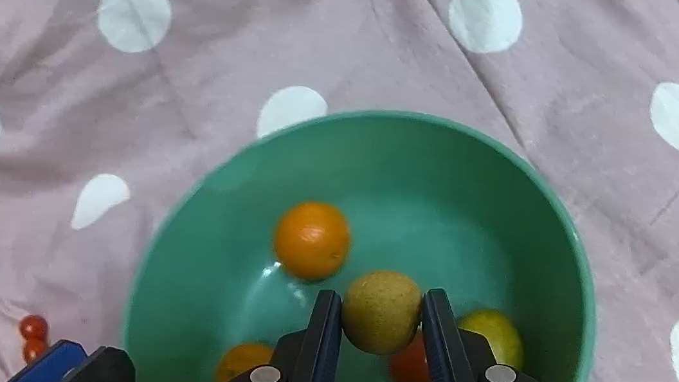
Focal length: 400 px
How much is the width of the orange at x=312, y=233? 43mm
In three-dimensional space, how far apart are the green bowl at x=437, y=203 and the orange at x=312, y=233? 74mm
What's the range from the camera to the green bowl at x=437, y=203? 232mm
